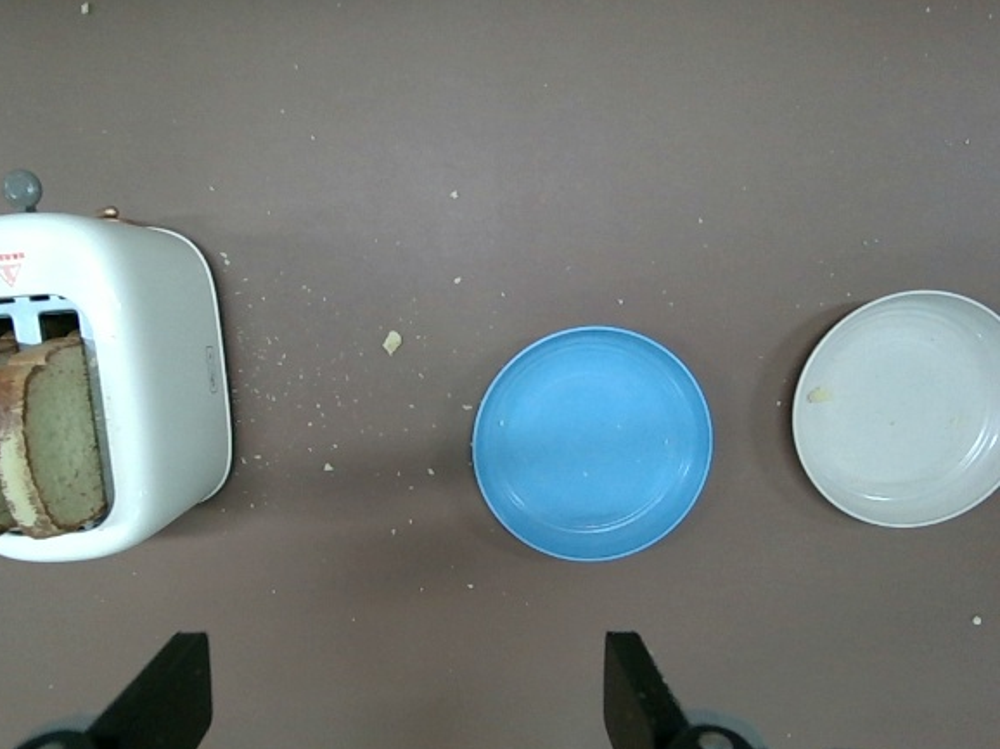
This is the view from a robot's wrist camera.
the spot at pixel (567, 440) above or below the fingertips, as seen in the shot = above
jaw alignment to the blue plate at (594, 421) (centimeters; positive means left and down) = [-13.1, -0.2]
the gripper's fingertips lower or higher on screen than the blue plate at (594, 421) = lower
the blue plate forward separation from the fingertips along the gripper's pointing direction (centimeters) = 41.2
